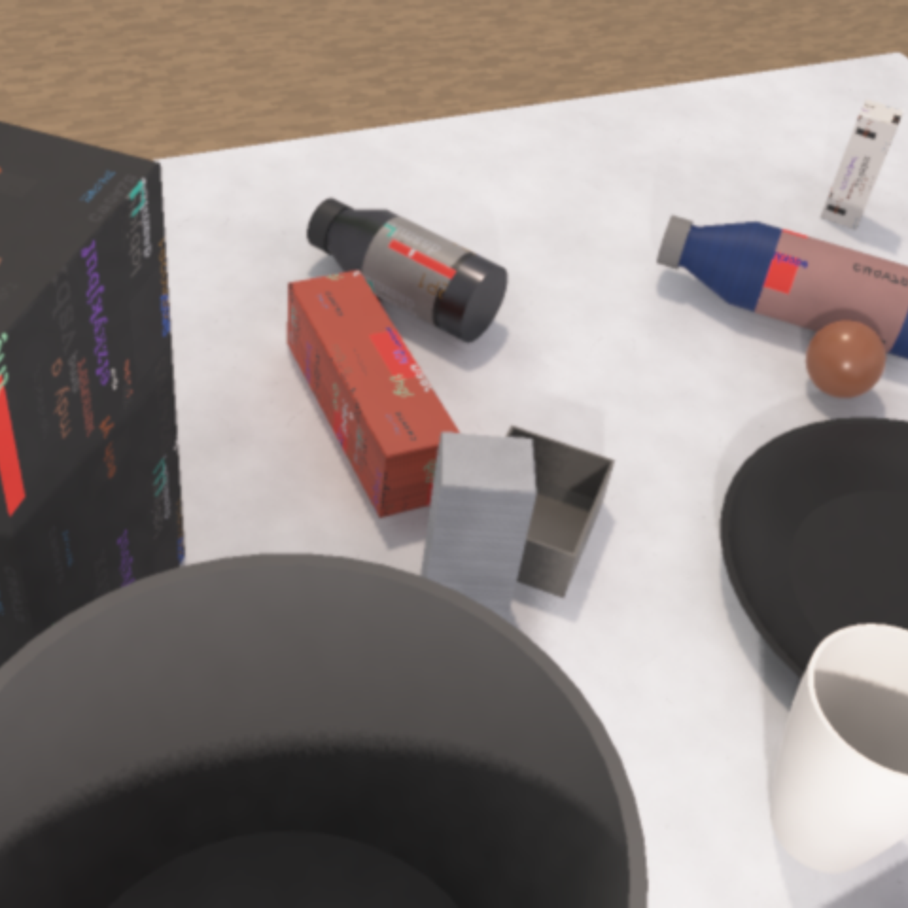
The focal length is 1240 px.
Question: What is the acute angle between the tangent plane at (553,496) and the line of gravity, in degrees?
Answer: 89 degrees.

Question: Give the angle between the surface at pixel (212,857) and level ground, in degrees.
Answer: 0 degrees.

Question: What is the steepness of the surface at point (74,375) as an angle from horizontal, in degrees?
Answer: 90 degrees.

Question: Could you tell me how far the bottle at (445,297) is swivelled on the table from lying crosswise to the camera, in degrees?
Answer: 34 degrees.

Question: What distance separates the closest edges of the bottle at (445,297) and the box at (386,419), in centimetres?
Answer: 1.9 cm.

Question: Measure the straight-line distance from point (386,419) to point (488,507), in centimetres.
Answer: 10.7 cm.

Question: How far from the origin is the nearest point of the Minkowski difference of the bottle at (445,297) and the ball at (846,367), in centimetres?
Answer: 17.0 cm.

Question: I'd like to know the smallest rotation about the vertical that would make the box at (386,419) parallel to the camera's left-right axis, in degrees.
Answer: 66 degrees.

